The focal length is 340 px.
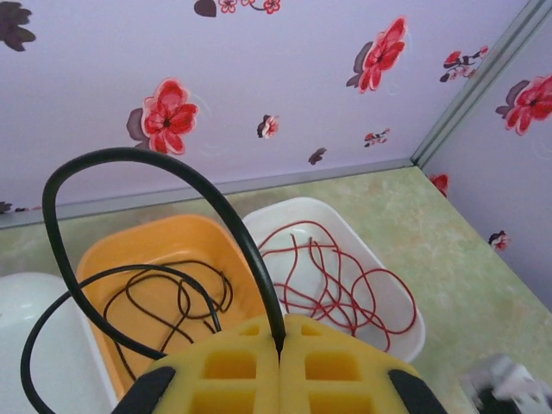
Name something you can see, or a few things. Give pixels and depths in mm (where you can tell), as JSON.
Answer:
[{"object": "orange bin", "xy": [155, 235], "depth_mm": 393}, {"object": "white bin", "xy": [293, 207], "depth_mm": 483}, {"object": "black cable", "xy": [129, 156]}, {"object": "red cable", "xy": [336, 276]}]

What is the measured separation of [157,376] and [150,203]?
47.0cm

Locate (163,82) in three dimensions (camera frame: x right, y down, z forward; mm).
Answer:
(-132, -145, 394)

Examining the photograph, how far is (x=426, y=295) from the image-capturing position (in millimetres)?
521

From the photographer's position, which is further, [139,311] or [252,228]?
[252,228]

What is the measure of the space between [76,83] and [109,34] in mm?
64

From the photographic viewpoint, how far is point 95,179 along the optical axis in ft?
1.483

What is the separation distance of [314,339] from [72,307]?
32.2 centimetres

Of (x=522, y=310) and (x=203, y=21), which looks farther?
(x=522, y=310)

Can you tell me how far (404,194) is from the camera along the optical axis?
0.676 metres

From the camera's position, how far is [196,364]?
66 mm

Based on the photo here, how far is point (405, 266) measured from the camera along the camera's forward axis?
54.9 centimetres

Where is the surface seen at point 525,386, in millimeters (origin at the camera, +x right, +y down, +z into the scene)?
(161, 116, 216)

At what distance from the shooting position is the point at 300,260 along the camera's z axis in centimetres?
48.9

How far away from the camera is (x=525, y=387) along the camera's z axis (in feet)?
0.707

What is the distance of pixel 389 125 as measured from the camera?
0.668 m

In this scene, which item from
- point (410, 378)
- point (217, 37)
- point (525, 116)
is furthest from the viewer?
point (525, 116)

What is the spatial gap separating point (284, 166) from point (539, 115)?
0.468 meters
